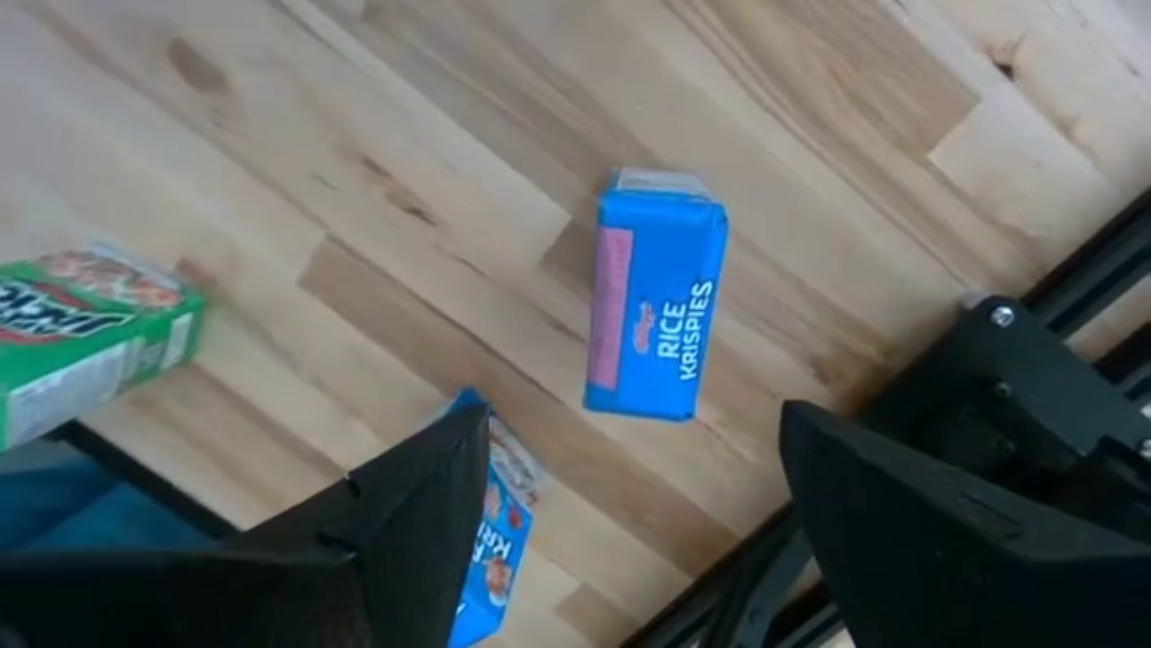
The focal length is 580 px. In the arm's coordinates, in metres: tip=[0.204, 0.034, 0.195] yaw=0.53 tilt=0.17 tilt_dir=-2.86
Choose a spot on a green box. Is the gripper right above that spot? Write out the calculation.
Green box: at (101, 317)
Spot straight below the gripper: (660, 304)
Gap right in the picture ≈ -0.282 m
Gap up in the picture ≈ -0.035 m
Picture right, in the arm's axes = (cos(yaw), sin(yaw)) = (cos(0.53), sin(0.53)) = (0.863, 0.506)
Picture up, in the arm's axes = (-sin(yaw), cos(yaw)) = (-0.506, 0.863)
Move = gap right * picture right + gap up * picture up = -0.282 * (0.863, 0.506) + (-0.035) * (-0.506, 0.863) = (-0.226, -0.173) m
Goal = tip + move = (0.204, 0.034) + (-0.226, -0.173) = (-0.022, -0.139) m
Length of the move = sqrt((-0.226)^2 + (-0.173)^2) = 0.285 m
Lined up (within 0.02 m)? 0.285 >= 0.02, so no
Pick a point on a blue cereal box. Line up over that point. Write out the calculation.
Blue cereal box: at (660, 233)
Spot straight below the gripper: (660, 304)
Gap right in the picture ≈ -0.001 m
Gap up in the picture ≈ 0.022 m
Picture right, in the arm's axes = (cos(yaw), sin(yaw)) = (cos(0.53), sin(0.53)) = (0.863, 0.506)
Picture up, in the arm's axes = (-sin(yaw), cos(yaw)) = (-0.506, 0.863)
Move = gap right * picture right + gap up * picture up = -0.001 * (0.863, 0.506) + 0.022 * (-0.506, 0.863) = (-0.012, 0.018) m
Goal = tip + move = (0.204, 0.034) + (-0.012, 0.018) = (0.192, 0.052) m
Length of the move = sqrt((-0.012)^2 + 0.018^2) = 0.022 m
Already lined up (within 0.02 m)? 0.022 >= 0.02, so no
